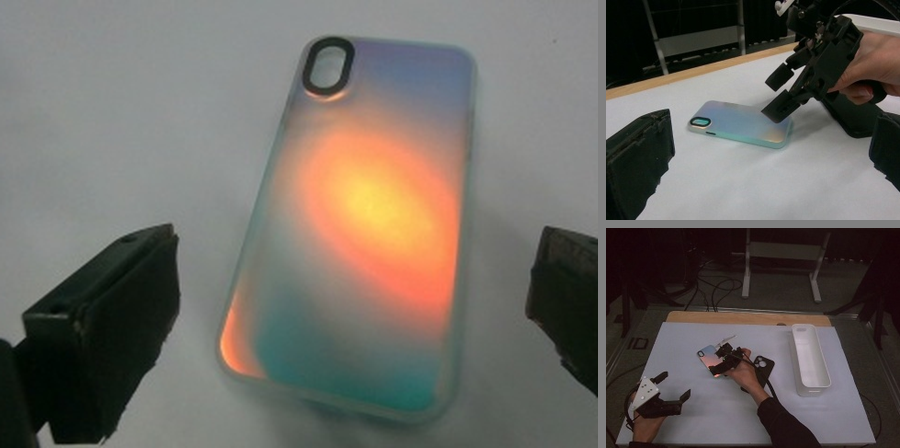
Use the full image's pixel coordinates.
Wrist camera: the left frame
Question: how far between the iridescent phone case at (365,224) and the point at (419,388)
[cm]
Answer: 5.6 centimeters

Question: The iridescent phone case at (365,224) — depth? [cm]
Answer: 14.3 centimeters

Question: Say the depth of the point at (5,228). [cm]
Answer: 16.5 centimeters

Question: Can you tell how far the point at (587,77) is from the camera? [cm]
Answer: 16.4 centimeters

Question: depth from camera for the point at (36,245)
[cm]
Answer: 16.0 centimeters

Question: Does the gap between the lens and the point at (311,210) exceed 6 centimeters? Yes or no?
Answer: yes

